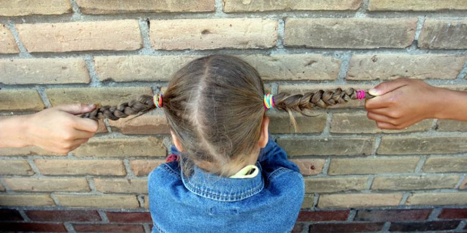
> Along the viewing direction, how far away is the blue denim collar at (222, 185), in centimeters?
52.9 centimeters, roughly.
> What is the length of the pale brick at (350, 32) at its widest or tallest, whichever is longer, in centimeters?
I make the pale brick at (350, 32) about 20.5 centimeters.
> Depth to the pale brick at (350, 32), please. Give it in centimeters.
That's 54.7 centimeters.
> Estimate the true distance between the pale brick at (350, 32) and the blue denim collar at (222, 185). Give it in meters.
Straight line: 0.313 meters.
